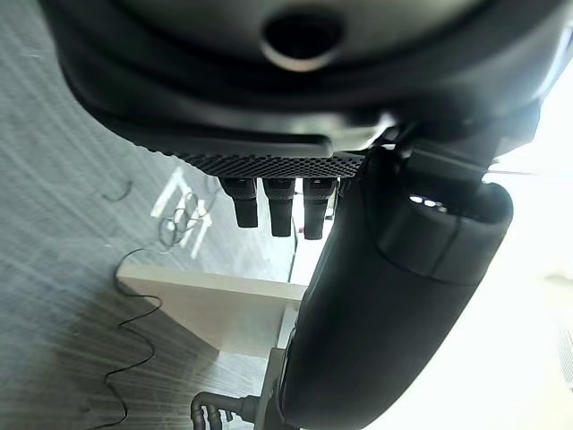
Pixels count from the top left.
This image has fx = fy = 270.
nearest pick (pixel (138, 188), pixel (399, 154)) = pixel (399, 154)
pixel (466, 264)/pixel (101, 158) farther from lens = pixel (101, 158)
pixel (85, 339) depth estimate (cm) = 77.9
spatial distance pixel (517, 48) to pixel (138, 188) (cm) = 104.8
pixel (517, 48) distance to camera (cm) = 5.1
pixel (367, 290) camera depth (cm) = 6.7
